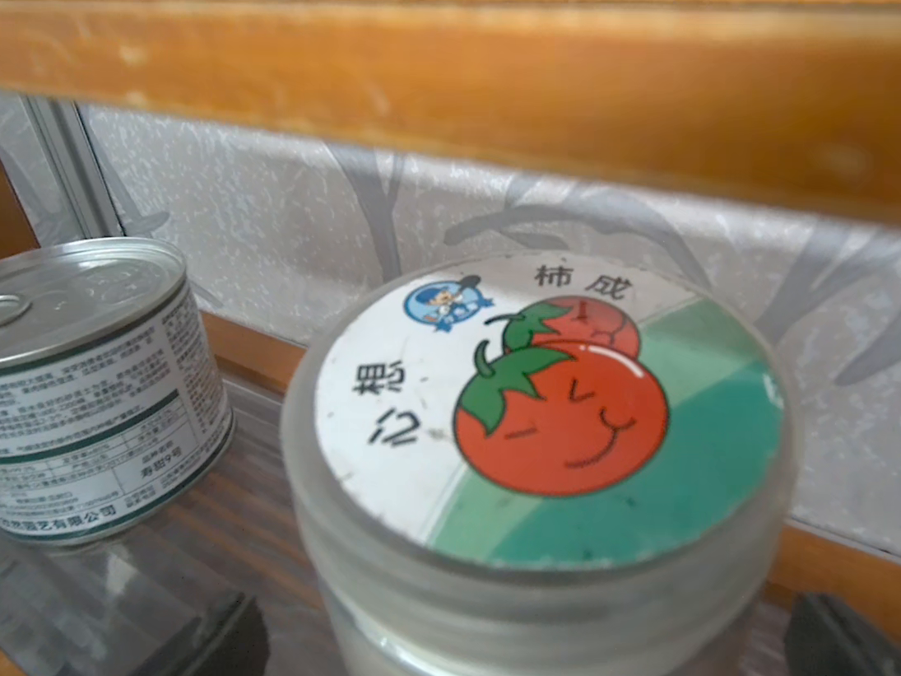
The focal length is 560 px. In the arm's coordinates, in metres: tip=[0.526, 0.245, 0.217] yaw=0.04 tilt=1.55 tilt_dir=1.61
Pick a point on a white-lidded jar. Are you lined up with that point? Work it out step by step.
White-lidded jar: at (538, 456)
Where the gripper would land, going straight down: (527, 614)
Gap right in the image: about 0.002 m
Gap up in the image: about -0.001 m
Image right, in the arm's axes = (cos(yaw), sin(yaw)) = (cos(0.04), sin(0.04)) = (0.999, 0.040)
Image up, in the arm's axes = (-sin(yaw), cos(yaw)) = (-0.040, 0.999)
Move = gap right * image right + gap up * image up = 0.002 * (0.999, 0.040) + (-0.001) * (-0.040, 0.999) = (0.002, -0.001) m
Goal = tip + move = (0.526, 0.245) + (0.002, -0.001) = (0.528, 0.244) m
Length of the move = sqrt(0.002^2 + (-0.001)^2) = 0.002 m
Lined up (within 0.02 m)? 0.002 < 0.02, so yes
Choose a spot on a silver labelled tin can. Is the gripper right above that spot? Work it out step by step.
Silver labelled tin can: at (50, 357)
Where the gripper would land, going straight down: (527, 614)
Gap right in the image: about -0.127 m
Gap up in the image: about 0.062 m
Image right, in the arm's axes = (cos(yaw), sin(yaw)) = (cos(0.04), sin(0.04)) = (0.999, 0.040)
Image up, in the arm's axes = (-sin(yaw), cos(yaw)) = (-0.040, 0.999)
Move = gap right * image right + gap up * image up = -0.127 * (0.999, 0.040) + 0.062 * (-0.040, 0.999) = (-0.129, 0.057) m
Goal = tip + move = (0.526, 0.245) + (-0.129, 0.057) = (0.397, 0.302) m
Length of the move = sqrt((-0.129)^2 + 0.057^2) = 0.141 m
Lined up (within 0.02 m)? 0.141 >= 0.02, so no
